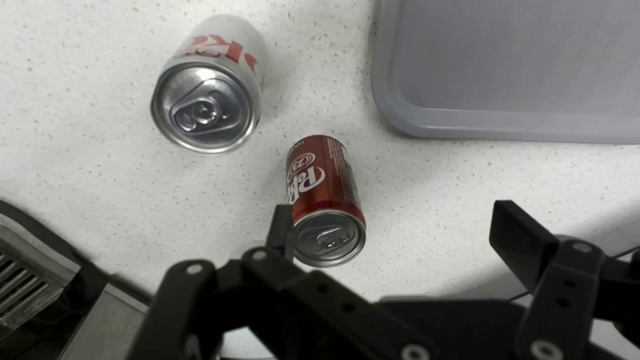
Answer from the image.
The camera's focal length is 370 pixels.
Query: Need the camera-distance difference: the tray at (511, 64) minus the point at (270, 252). (Unit: inches) Format: JSON
Result: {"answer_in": 7.0}
Query: What is the Euclidean distance between the tray at (511, 64) and the point at (71, 61)? (Unit: inches) Format: JSON
Result: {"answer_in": 13.4}
Query: Which of the point at (198, 113) or the point at (507, 148) is the shorter distance from the camera? Format: JSON
Result: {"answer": "point at (198, 113)"}
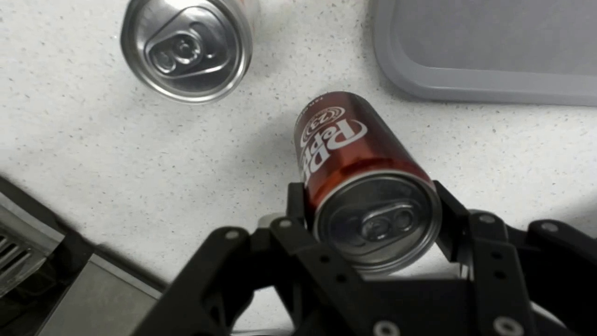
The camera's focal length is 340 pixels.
Query: What is the Euclidean distance between the dark red Dr Pepper can at (344, 136) and the point at (43, 319)? (Unit: inches) Format: JSON
Result: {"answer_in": 13.1}
Query: Which of the point at (527, 18) or the dark red Dr Pepper can at (344, 136) is the shorter distance from the camera? Format: JSON
Result: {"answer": "dark red Dr Pepper can at (344, 136)"}
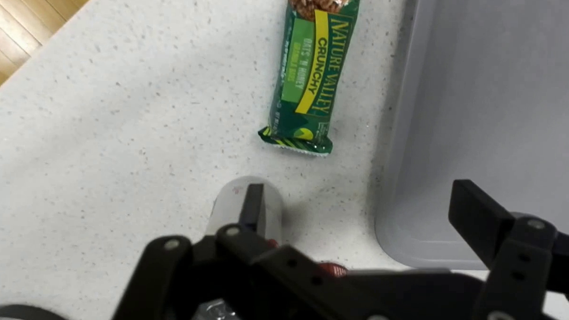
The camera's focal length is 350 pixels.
Query: What is the Euclidean distance between the silver Diet Coke can at (218, 212) and the green granola bar at (316, 75)? (Unit: inches) Format: JSON
Result: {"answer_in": 4.7}
Query: Which of the point at (269, 223) or the point at (322, 40) is the shorter distance from the camera? Format: JSON
Result: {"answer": "point at (322, 40)"}
